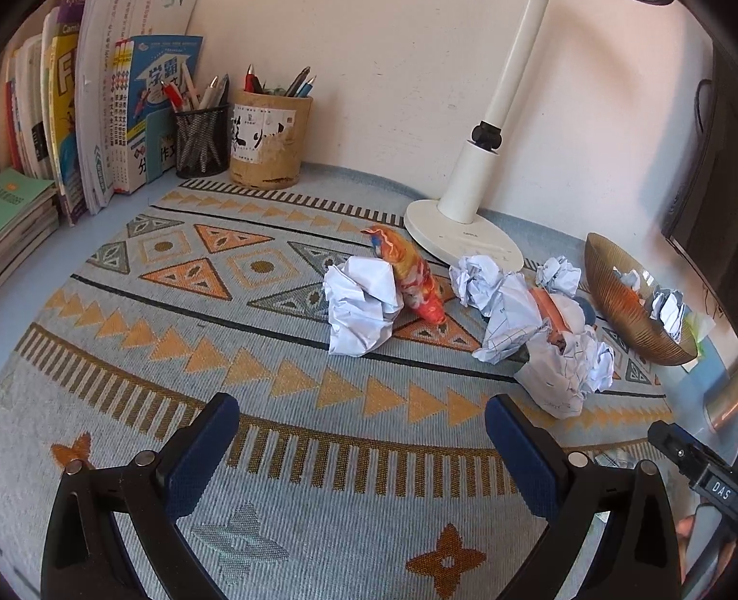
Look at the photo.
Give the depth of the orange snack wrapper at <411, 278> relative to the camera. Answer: Approx. 184 millimetres.
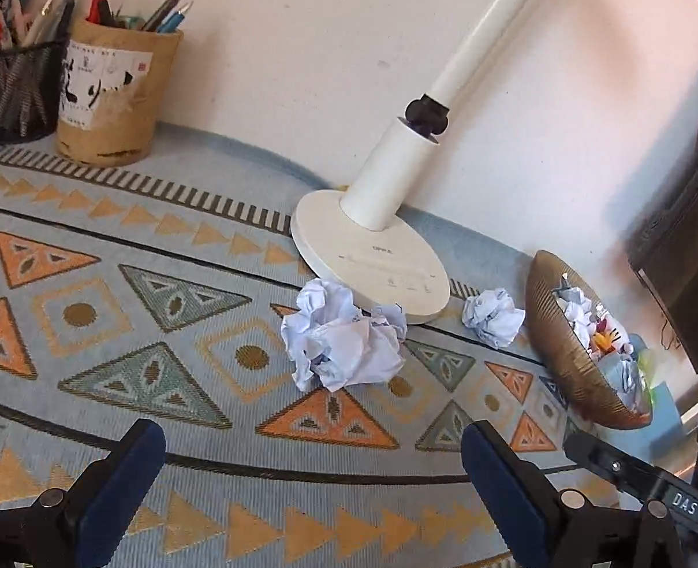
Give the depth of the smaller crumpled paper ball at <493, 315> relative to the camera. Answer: Approx. 303 millimetres.
